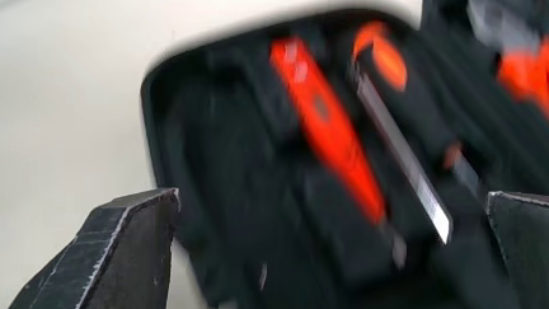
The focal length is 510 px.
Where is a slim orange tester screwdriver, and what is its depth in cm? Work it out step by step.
Position in the image: (328, 130)
Edges: (323, 161), (359, 144)
Span in pixels = √((359 − 323)² + (161 − 144)²) = 40 px
Actual span ≈ 1.7 cm
Distance = focal length × actual span / span in pixels = 510 × 1.7 / 40 = 21.7 cm
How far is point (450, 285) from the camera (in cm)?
18.2
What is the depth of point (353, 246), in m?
0.189
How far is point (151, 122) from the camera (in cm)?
21.6
